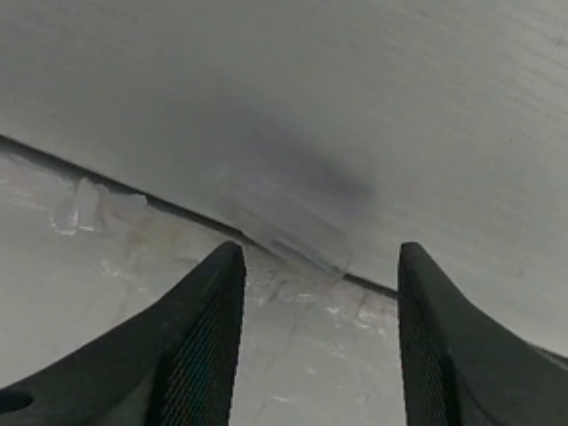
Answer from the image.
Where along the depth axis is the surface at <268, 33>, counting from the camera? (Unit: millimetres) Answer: 144 mm
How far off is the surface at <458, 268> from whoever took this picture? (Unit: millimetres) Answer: 173 mm
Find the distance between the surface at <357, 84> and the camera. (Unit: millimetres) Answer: 149 mm
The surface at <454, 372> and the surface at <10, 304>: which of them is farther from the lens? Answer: the surface at <10, 304>
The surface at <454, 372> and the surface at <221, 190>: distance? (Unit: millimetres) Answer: 86 mm
